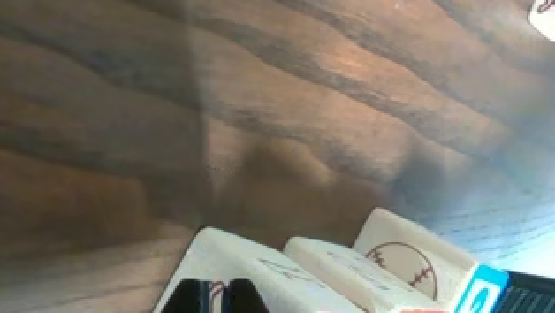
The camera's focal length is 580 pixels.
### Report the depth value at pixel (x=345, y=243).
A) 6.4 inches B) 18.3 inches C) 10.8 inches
A

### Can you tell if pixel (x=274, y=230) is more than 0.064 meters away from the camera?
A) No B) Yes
B

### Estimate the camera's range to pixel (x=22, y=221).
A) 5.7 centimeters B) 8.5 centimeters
B

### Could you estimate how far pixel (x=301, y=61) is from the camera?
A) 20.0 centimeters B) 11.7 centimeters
B

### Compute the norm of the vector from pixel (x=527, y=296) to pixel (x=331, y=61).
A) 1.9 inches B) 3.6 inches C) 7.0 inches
B

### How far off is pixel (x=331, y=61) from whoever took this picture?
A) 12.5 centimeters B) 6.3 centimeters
A

